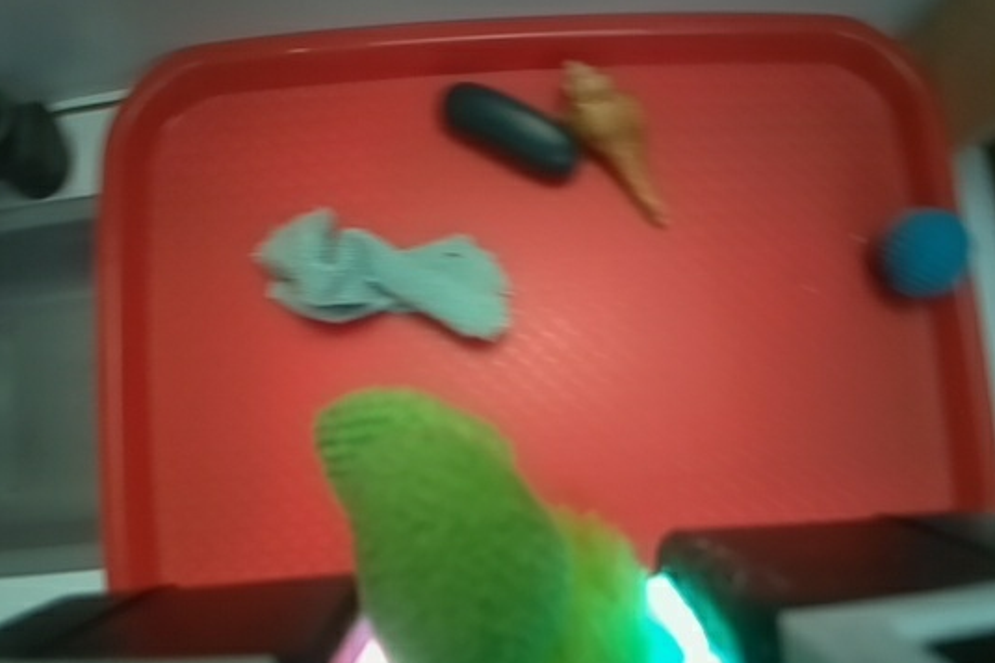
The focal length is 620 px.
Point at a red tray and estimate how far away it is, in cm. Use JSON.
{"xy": [717, 366], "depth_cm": 28.2}
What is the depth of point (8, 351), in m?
0.269
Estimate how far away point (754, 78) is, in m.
0.293
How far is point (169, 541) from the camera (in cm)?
26.1
